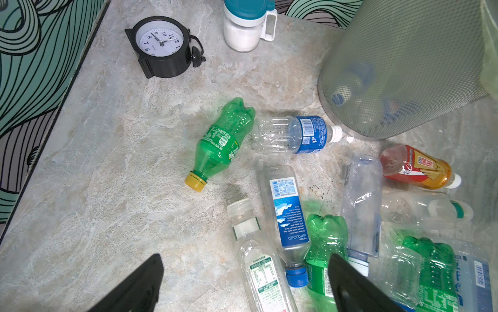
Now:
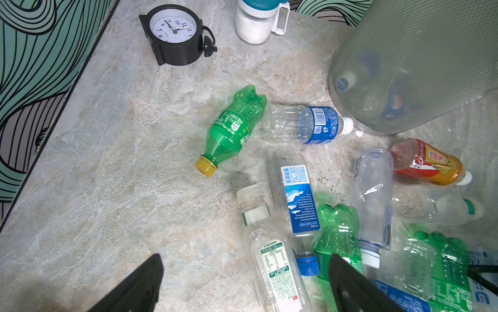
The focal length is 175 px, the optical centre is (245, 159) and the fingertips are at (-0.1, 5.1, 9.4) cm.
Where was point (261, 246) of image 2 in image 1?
[250, 261]
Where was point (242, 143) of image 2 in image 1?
[231, 157]
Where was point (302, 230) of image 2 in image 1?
[290, 243]
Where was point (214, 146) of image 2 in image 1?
[204, 161]
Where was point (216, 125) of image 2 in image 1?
[204, 141]
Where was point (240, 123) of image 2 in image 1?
[227, 138]
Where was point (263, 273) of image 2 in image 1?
[253, 288]
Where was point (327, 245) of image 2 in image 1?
[316, 256]
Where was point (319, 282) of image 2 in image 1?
[309, 293]
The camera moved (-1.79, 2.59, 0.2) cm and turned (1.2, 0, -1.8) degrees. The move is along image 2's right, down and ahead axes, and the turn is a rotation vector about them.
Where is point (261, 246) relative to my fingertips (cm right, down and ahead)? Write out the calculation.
Same point in image 1: (250, 261)
Lens distortion: small, but non-square pixels can throw off triangulation
Depth ≈ 22.6 cm
Right of the camera ≈ 2.1 cm
Down from the camera ≈ 10.4 cm
Offset = (right, down, depth) - fingertips = (2.1, 10.4, 22.6) - (-0.1, 5.1, 9.4) = (2.2, 5.3, 13.2) cm
If I closed now, would that point be between the fingertips? no
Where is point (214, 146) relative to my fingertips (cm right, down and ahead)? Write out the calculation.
Same point in image 1: (204, 161)
Lens distortion: small
With the camera's turn undone = (204, 161) rotated by (-1.2, 0, 1.8) degrees = (204, 163)
Disparity in y = 163 - 146 = 17 px
Pixels from centre = 163 - 159 = 4 px
Depth = (focal length × move down - pixels from centre × move ahead) / disparity = (175 × 2.59 - 4 × 0.2) / 17 = (453.25 - 0.8) / 17 = 452.45 / 17 = 26.6 cm
Right of the camera = (x - centre x) × depth / focal length = (214 - 245) × 26.6 / 175 = -4.7 cm
Down from the camera = (y - centre y) × depth / focal length = (146 - 159) × 26.6 / 175 = -2.0 cm
Offset = (right, down, depth) - fingertips = (-4.7, -2.0, 26.6) - (-0.1, 5.1, 9.4) = (-4.6, -7.1, 17.2) cm
If I closed now, would that point be between the fingertips? no
